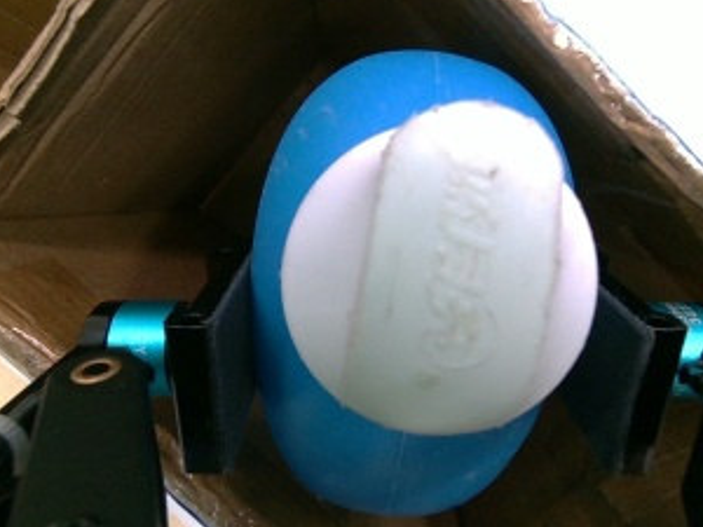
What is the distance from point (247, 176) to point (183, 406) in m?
0.19

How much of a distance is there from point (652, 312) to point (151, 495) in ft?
0.25

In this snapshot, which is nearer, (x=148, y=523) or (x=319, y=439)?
(x=148, y=523)

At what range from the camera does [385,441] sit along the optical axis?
86 millimetres

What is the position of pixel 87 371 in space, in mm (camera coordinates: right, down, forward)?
(-37, 15, 71)

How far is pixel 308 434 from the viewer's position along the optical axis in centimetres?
8.9

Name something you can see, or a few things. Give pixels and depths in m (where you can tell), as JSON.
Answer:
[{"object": "blue bottle", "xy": [394, 474], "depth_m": 0.087}, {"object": "white cap", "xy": [439, 279]}]

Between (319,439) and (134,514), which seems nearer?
(134,514)

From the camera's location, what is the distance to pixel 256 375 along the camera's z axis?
0.10 m

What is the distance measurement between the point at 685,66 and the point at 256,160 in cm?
20.4

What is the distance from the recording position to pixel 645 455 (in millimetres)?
80

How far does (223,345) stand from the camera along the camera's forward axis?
0.08m

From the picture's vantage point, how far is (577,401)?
93mm

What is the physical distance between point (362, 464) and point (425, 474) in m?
0.01

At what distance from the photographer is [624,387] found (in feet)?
0.26

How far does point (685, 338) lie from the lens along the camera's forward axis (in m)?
0.07

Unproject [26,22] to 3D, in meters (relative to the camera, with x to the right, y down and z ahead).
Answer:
(-0.133, -0.099, 0.208)
